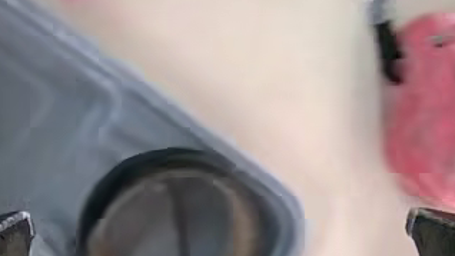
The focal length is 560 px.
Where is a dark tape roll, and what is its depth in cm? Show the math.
Position in the image: (153, 173)
Edge pixels: (77, 238), (263, 238)
Size in the image = 263 − 77 = 186 px
Physical size ≈ 4.5 cm
Distance from the camera = focal length × physical size ÷ size in the image = 560 × 4.5 ÷ 186 = 13.5 cm
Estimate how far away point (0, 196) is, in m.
0.129
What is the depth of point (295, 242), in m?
0.138
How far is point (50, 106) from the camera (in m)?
0.129
